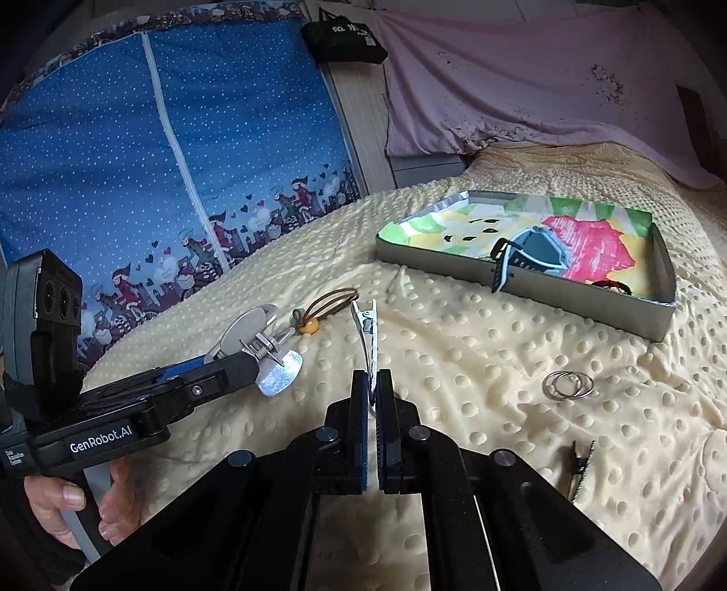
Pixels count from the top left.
**Give me the range from the camera to pixel 392,462.
Options: 0.070 metres | 0.140 metres | 0.280 metres | 0.035 metres**
0.070 metres

**Work out how far pixel 301,472 is from pixel 325,291.
Options: 0.085 metres | 0.262 metres | 0.150 metres**
0.262 metres

**Depth estimate for pixel 390,162, please.
Options: 1.394 metres | 0.702 metres | 2.770 metres**
1.394 metres

**What distance is there between pixel 466,468 and pixel 390,162?
Options: 1.576 metres | 3.433 metres**
1.576 metres

